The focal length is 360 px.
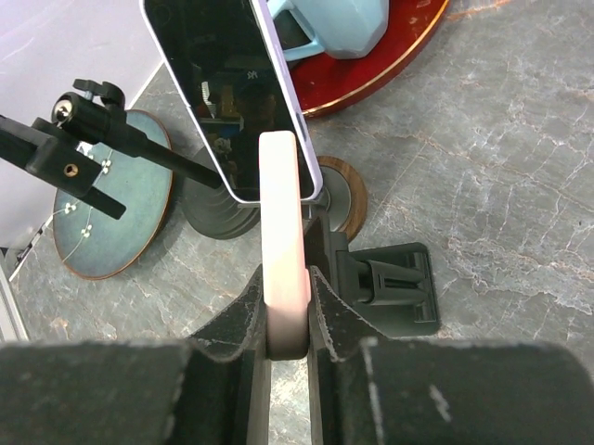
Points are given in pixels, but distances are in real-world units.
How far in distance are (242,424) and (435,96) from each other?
0.311m

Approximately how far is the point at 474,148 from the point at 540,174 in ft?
0.163

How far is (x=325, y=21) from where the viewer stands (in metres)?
0.292

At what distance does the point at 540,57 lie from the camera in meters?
0.278

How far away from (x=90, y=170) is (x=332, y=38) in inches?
8.72

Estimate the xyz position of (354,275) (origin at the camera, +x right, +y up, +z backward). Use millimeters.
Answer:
(30, -27, -187)

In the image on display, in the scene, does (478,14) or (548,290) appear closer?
(548,290)

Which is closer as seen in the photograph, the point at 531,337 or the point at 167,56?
the point at 167,56

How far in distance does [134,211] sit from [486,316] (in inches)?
15.08

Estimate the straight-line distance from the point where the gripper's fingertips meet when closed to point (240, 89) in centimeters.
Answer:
12.7

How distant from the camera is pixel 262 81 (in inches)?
8.26

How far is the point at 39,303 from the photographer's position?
491 mm

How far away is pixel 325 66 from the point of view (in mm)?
359

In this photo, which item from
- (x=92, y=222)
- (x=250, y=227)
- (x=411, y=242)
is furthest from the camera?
(x=92, y=222)

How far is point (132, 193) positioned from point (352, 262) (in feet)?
1.140

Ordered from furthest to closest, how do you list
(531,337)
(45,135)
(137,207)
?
(137,207) > (531,337) > (45,135)

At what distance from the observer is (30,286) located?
1.673ft

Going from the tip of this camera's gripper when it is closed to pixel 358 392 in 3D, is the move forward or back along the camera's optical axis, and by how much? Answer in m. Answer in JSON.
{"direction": "back", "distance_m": 0.105}

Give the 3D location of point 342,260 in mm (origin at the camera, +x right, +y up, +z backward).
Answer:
(23, -19, -182)

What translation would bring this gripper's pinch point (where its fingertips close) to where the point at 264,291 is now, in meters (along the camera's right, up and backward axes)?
(-0.007, 0.002, 0.048)

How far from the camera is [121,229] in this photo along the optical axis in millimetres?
437

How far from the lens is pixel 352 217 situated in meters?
0.311

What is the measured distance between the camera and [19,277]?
52.6 cm

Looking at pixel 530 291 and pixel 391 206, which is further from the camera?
pixel 391 206

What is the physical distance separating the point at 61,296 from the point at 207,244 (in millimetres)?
244

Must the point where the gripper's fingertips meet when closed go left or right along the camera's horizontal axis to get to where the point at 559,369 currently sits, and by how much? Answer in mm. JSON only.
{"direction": "right", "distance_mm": 26}

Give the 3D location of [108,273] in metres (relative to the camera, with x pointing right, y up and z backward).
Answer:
(-0.209, -0.057, -0.403)
